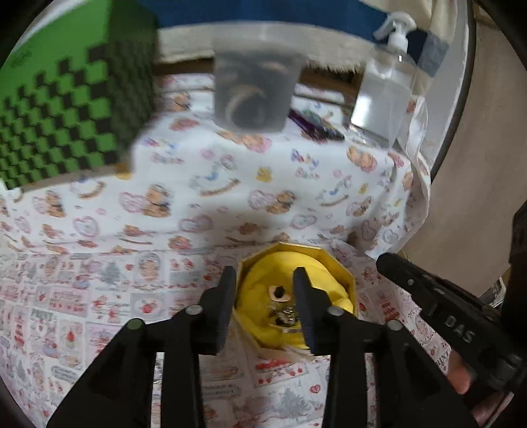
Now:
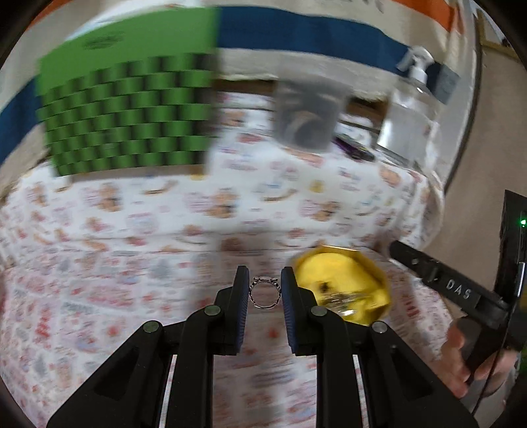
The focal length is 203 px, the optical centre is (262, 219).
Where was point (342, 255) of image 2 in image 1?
[302, 253]
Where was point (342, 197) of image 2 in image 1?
[299, 185]
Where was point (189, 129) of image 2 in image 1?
[95, 128]
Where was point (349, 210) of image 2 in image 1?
[311, 200]
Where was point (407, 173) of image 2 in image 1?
[386, 155]
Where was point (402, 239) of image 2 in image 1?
[383, 229]
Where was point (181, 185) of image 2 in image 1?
[110, 186]
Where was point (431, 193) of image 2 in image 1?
[415, 178]
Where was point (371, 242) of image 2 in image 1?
[343, 234]
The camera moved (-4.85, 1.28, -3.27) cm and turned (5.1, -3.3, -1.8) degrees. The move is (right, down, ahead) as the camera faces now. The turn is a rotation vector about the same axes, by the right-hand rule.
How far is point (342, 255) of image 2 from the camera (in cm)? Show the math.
In image 1: (302, 253)
Lens distortion: too large to triangulate
Depth by eye ≈ 24.2 cm
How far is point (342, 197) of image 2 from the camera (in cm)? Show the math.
In image 1: (299, 185)
Lens distortion: too large to triangulate
Depth by eye ≈ 23.5 cm
